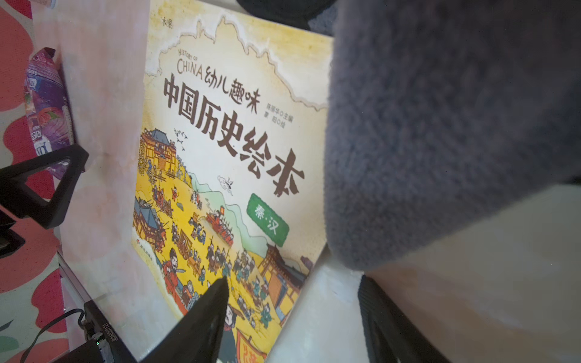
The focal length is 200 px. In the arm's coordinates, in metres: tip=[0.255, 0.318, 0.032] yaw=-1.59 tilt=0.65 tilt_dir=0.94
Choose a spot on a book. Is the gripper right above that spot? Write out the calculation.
Book: at (228, 208)
Spot straight below the gripper: (307, 276)
Offset right in the image ≈ -0.058 m
Offset up in the image ≈ 0.027 m
Image right, in the arm's axes = (cos(yaw), sin(yaw)) = (cos(-1.59), sin(-1.59)) = (-0.019, -1.000)
Image up, in the arm's axes = (-sin(yaw), cos(yaw)) = (1.000, -0.019)
Move = offset right × image right + offset up × image up = -0.058 × (-0.019, -1.000) + 0.027 × (1.000, -0.019) = (0.028, 0.057) m
New position = tip + move = (0.255, 0.318) + (0.028, 0.057) = (0.283, 0.375) m
Length of the move = √(0.028² + 0.057²) = 0.064 m
Lined up (within 0.02 m)? 0.064 ≥ 0.02, so no
